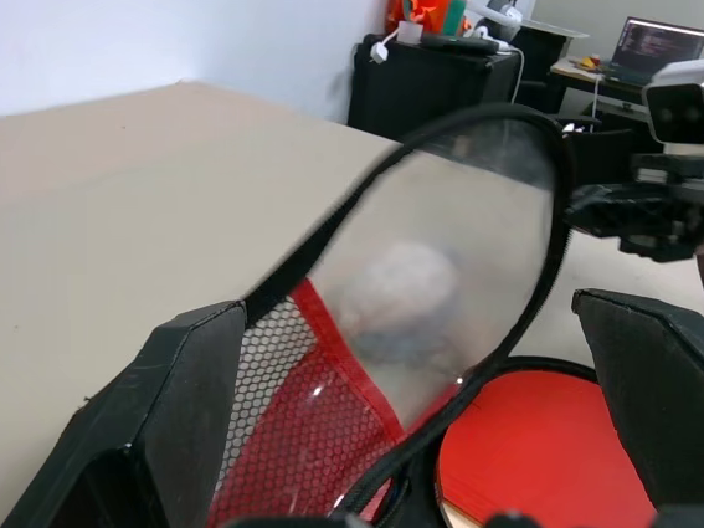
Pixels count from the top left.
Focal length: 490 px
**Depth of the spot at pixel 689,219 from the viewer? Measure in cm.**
Roughly 26.1 centimeters.

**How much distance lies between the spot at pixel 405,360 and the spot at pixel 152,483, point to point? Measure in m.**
Roughly 0.193 meters.

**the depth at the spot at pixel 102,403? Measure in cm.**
Roughly 6.4 centimeters.

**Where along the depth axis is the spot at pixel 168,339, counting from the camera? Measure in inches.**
Roughly 3.0 inches.

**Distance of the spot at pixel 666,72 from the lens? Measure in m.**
Roughly 0.266 meters.

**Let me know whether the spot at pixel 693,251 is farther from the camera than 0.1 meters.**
Yep.

